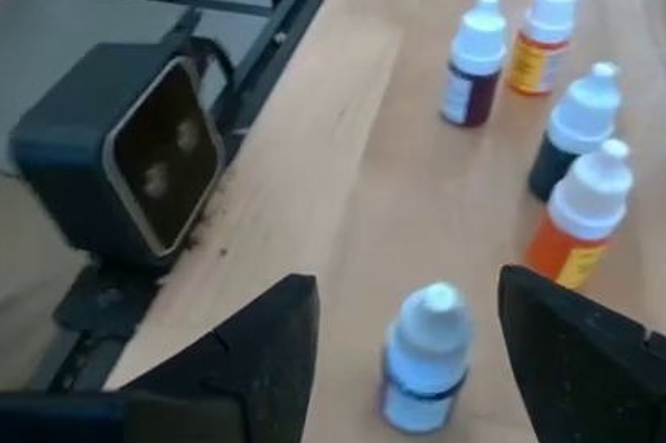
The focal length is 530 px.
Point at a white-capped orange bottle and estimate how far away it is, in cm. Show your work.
Pixel: (587, 208)
Edge pixels: (552, 191), (614, 227)
Apparent size = sqrt((614 - 552)^2 + (227 - 191)^2) = 72 px
Real size: about 1.7 cm
Depth = focal length * real size / apparent size = 530 * 1.7 / 72 = 12.5 cm
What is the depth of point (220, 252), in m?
0.158
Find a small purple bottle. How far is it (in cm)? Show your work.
Pixel: (478, 46)
Edge pixels: (452, 55), (503, 63)
Apparent size = sqrt((503 - 452)^2 + (63 - 55)^2) = 52 px
Real size: about 1.8 cm
Depth = focal length * real size / apparent size = 530 * 1.8 / 52 = 18.3 cm
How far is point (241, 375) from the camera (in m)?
0.062
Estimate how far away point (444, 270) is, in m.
0.155
